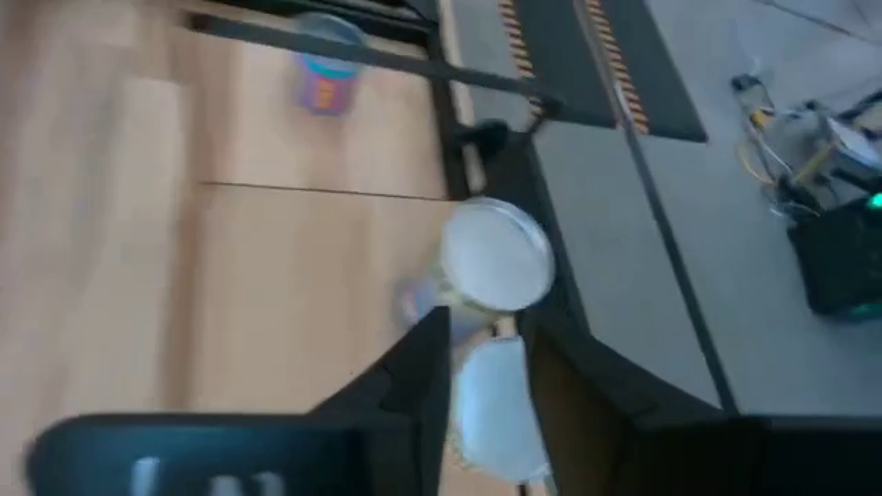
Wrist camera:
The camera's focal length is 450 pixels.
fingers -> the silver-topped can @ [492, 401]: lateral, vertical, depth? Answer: To touch the silver-topped can @ [492, 401], the robot must shift its gripper 1.3 cm right, 9.0 cm down and 8.5 cm forward.
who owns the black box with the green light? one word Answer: Unknown
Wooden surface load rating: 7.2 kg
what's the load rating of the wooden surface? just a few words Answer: 7.2 kg
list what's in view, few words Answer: cans or tubs, wooden surface, black gripper, wiring, black box, striped mat
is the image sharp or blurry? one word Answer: Blurry
